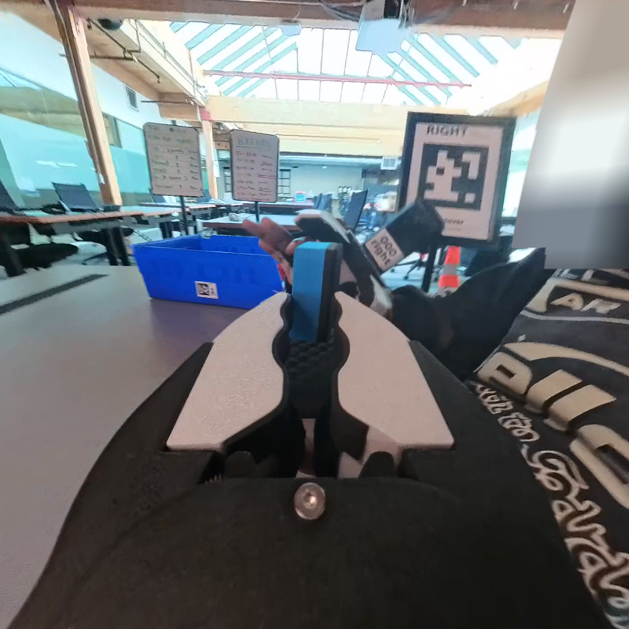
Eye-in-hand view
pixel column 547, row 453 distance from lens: 0.21 meters
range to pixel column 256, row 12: 3.19 meters
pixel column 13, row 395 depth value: 0.26 meters
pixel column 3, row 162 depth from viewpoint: 3.86 meters
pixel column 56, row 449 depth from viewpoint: 0.21 meters
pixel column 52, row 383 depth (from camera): 0.28 meters
